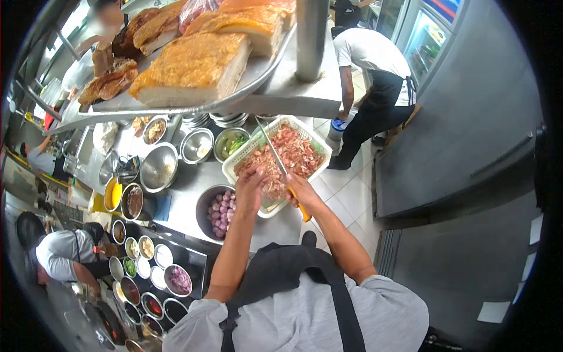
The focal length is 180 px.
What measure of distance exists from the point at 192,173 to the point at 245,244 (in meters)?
0.497

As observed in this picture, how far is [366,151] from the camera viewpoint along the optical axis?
157.2cm

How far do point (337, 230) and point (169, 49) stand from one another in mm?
507

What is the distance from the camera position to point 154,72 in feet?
0.371

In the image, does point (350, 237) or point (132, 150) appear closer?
point (350, 237)

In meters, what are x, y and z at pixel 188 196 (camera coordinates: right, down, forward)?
(-0.382, 0.129, 0.738)

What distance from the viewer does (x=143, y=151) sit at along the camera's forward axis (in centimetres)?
76.5

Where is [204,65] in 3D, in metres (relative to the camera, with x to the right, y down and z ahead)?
(-0.053, -0.077, 0.114)

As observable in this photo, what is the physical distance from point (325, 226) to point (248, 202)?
21.5 cm

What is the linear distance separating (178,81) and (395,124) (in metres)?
1.024

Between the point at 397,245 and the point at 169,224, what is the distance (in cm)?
136.5

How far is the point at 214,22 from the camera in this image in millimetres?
139

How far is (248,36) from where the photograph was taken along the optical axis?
5.62 inches

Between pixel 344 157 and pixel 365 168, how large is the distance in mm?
338

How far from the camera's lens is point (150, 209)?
0.690 metres

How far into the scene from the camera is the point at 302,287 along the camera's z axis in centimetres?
26.3

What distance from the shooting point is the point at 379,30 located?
4.448 feet

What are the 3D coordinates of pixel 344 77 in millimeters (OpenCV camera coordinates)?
(404, -514, 883)

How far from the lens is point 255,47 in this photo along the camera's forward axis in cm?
16.0
